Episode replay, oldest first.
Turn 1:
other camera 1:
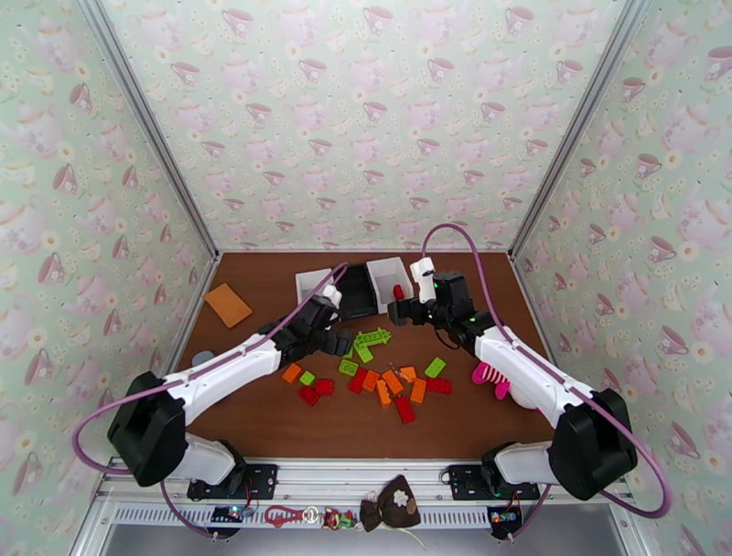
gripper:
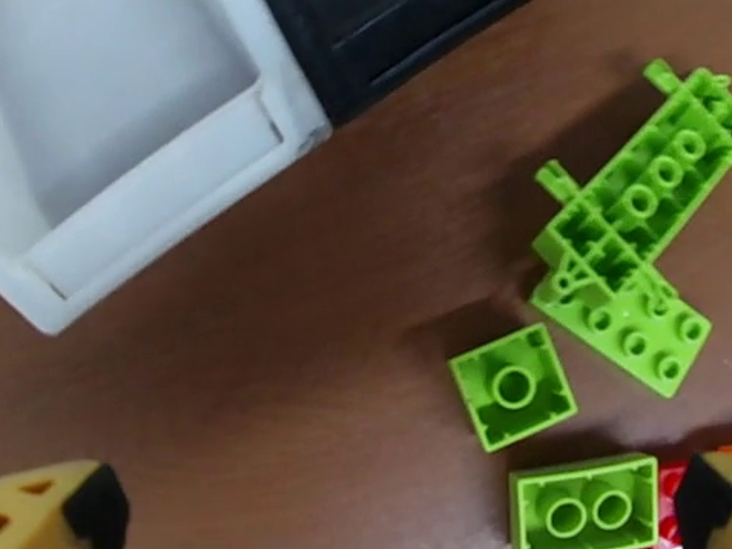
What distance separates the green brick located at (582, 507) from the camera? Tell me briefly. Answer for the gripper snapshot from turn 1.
Looks like 18.1 centimetres.
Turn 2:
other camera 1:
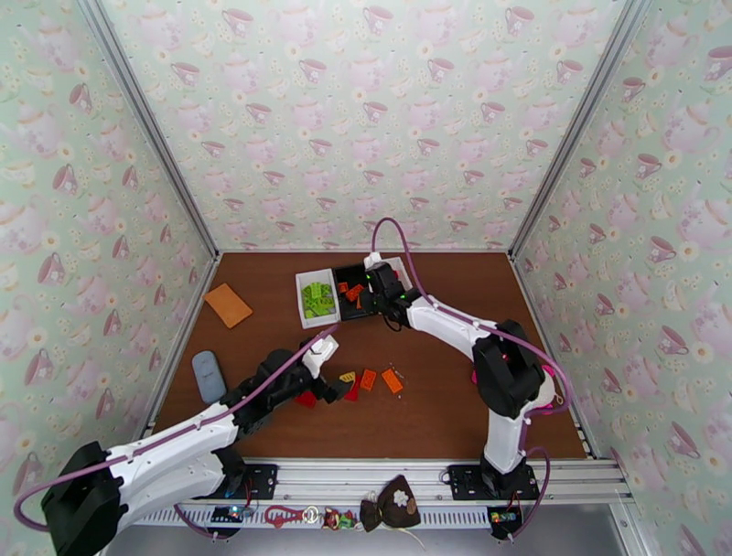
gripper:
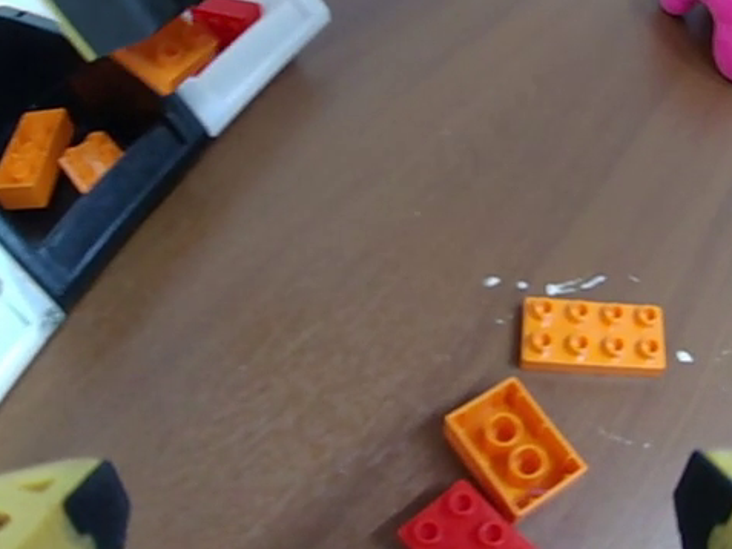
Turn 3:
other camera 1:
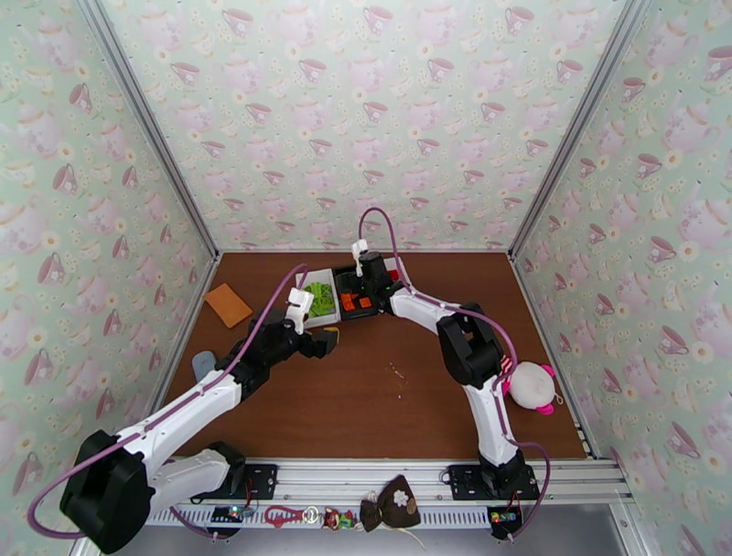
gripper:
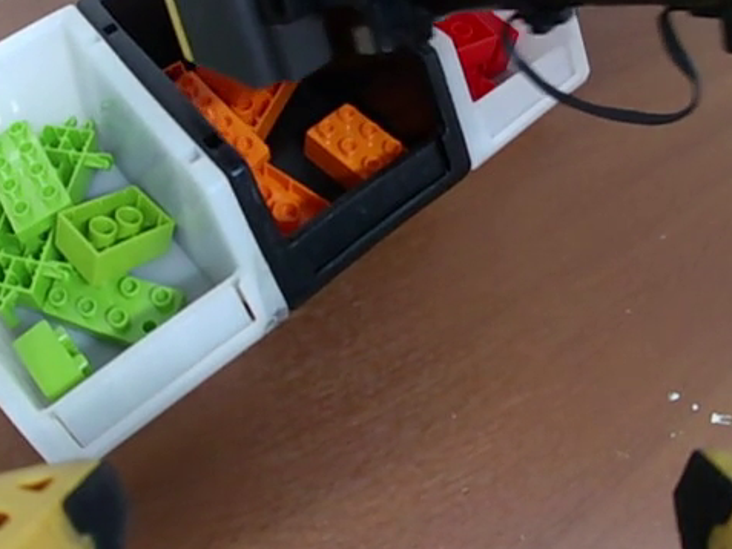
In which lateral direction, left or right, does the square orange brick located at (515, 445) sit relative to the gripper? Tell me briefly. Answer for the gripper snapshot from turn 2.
right
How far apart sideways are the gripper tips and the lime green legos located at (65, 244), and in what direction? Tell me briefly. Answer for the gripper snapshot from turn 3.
14.2 centimetres to the left or so.
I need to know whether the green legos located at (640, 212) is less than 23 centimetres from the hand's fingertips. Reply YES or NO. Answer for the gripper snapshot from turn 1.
YES
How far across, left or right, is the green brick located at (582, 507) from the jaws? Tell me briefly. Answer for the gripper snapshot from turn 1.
Should be 6.2 centimetres to the right.
